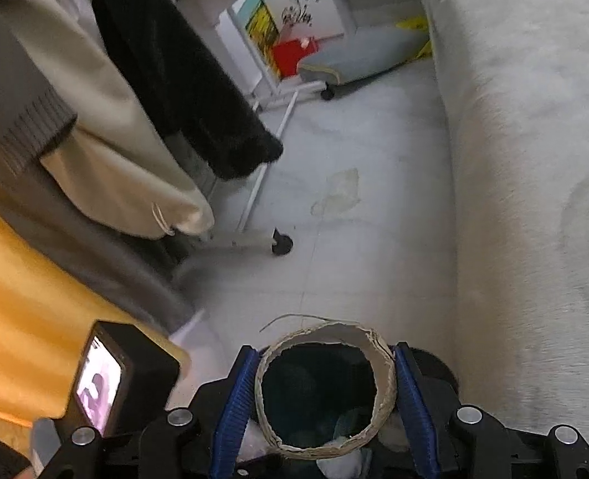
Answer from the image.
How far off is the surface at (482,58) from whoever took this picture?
around 28.2 centimetres
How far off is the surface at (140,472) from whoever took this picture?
around 5.3 centimetres
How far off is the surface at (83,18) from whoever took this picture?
around 29.4 centimetres
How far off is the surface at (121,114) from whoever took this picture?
around 37.5 centimetres
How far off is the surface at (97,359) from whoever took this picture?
around 16.2 centimetres
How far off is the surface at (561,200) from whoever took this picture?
around 14.5 centimetres
